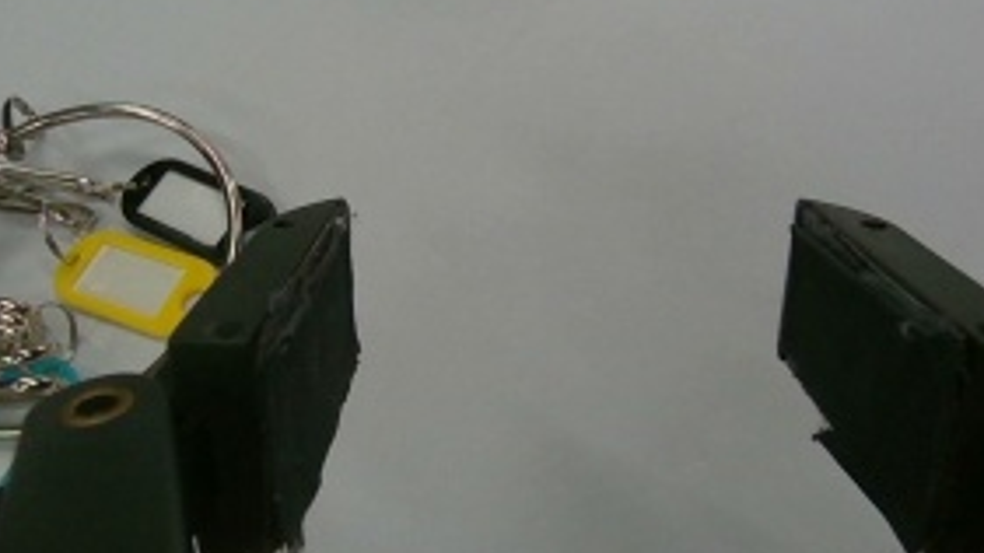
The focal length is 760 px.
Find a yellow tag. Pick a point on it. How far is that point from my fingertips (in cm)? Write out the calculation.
Where the fingertips would meet: pixel (563, 253), depth ≈ 11.2 cm
Yellow tag: pixel (131, 281), depth ≈ 19.2 cm
Ahead = object depth - fingertip depth = 19.2 - 11.2 = 8.0 cm
Right of the fingertips ≈ -10.3 cm
Down from the fingertips ≈ 1.2 cm
Distance = sqrt(ahead^2 + right^2 + down^2) = sqrt(8.0^2 + (-10.3)^2 + 1.2^2) = 13.1 cm
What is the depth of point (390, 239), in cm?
19.3
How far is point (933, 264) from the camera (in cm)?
8.1
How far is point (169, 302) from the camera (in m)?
0.187
